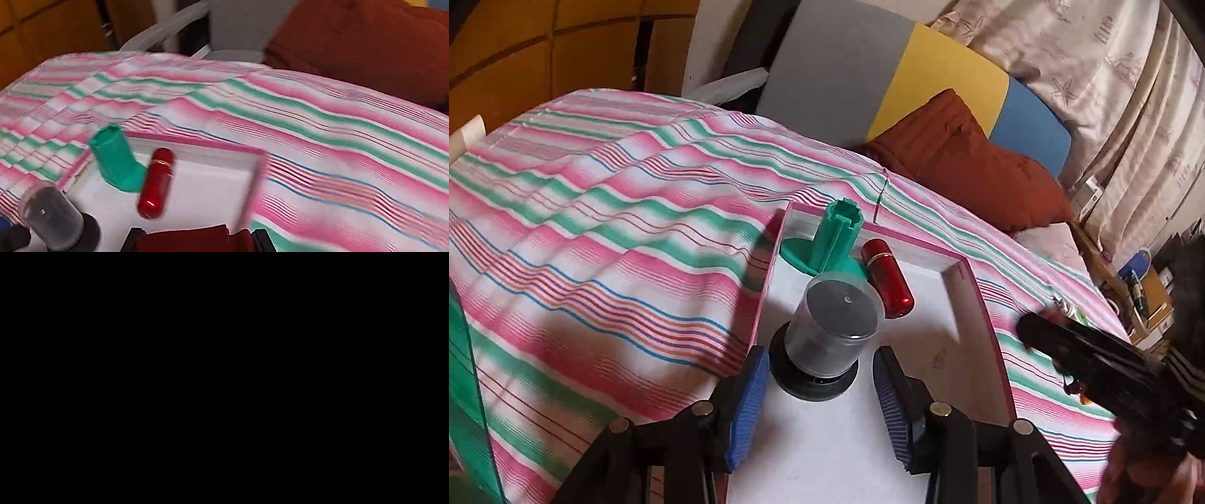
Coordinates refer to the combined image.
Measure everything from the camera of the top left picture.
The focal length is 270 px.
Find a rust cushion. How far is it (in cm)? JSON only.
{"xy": [392, 33], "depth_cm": 31.8}
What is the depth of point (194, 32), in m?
1.039
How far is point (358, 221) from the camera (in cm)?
19.2
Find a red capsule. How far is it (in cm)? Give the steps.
Pixel: (158, 182)
Edge pixels: (143, 180), (170, 187)
Apparent span = √((170 - 143)² + (187 - 180)²) = 28 px
True span ≈ 2.5 cm
Distance from the camera = focal length × true span / apparent span = 270 × 2.5 / 28 = 24.1 cm
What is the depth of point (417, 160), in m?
0.223
